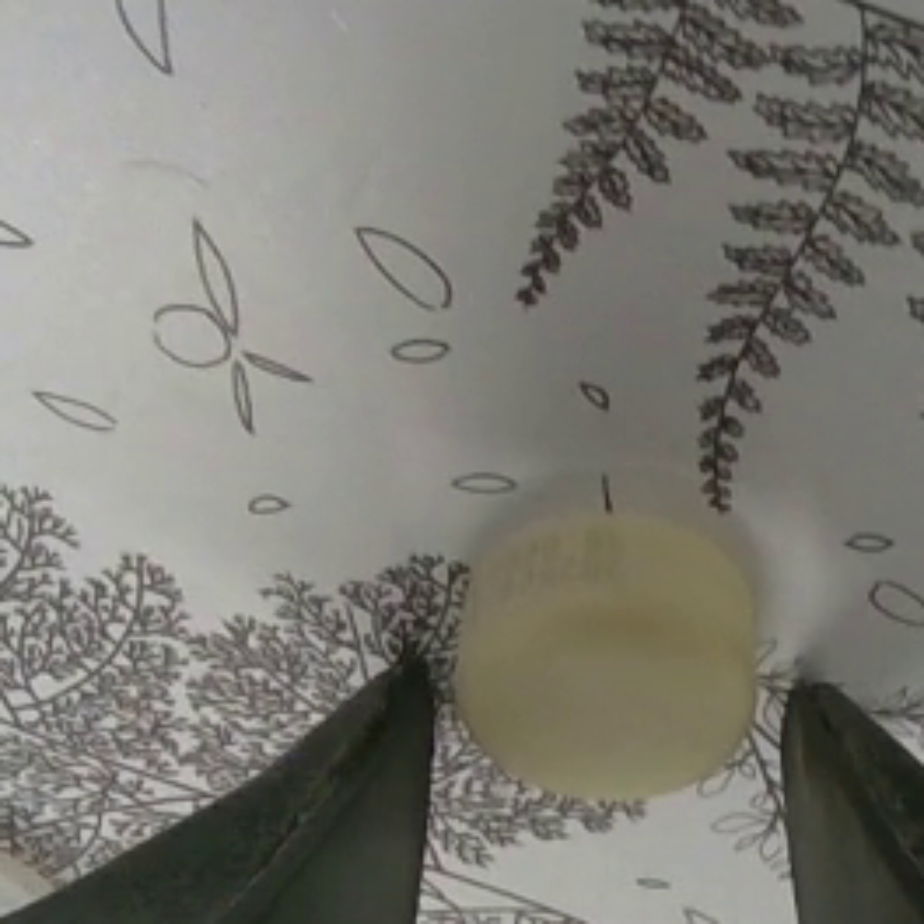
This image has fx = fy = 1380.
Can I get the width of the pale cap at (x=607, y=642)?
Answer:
2.9 centimeters or so.
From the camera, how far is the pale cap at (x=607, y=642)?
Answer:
It's roughly 13.2 centimeters from the lens.
